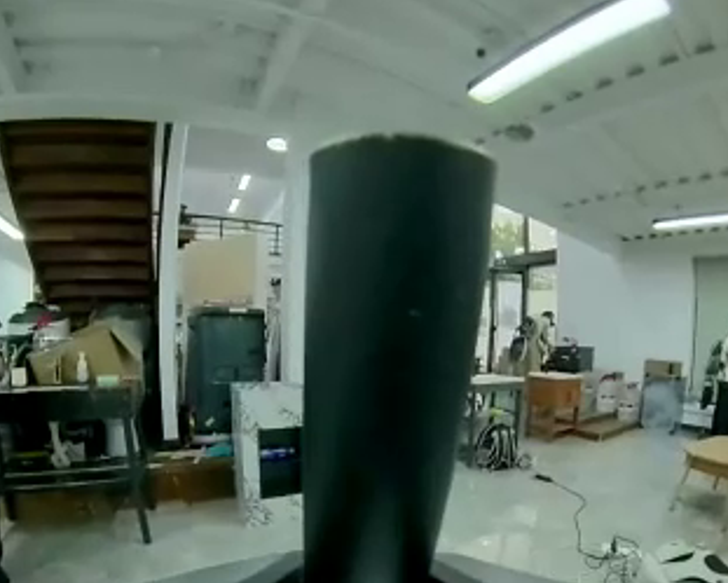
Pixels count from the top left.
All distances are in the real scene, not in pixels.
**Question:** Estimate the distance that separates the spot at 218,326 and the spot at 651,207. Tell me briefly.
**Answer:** I'd say 4.95 metres.

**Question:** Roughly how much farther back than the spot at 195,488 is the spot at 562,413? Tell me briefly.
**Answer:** The spot at 562,413 is farther by 1.97 metres.

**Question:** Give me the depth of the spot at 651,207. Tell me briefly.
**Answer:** 3.83 metres from the camera.

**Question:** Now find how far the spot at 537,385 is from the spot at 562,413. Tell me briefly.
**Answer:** Somewhere around 0.55 metres.

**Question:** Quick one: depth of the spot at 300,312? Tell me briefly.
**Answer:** Looks like 2.49 metres.

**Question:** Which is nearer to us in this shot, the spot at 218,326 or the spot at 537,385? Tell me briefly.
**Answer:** The spot at 218,326 is the nearer one.

